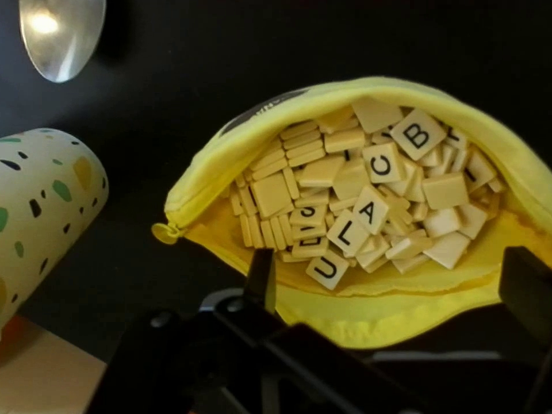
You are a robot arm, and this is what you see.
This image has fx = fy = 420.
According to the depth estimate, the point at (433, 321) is 18.8 centimeters from the camera.
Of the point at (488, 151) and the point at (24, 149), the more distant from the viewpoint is the point at (24, 149).
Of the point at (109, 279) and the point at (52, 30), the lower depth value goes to the point at (52, 30).
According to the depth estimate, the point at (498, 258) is 19.3 centimeters from the camera.
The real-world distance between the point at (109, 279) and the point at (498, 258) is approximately 24.8 centimeters.
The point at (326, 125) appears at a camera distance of 19.0 centimeters.
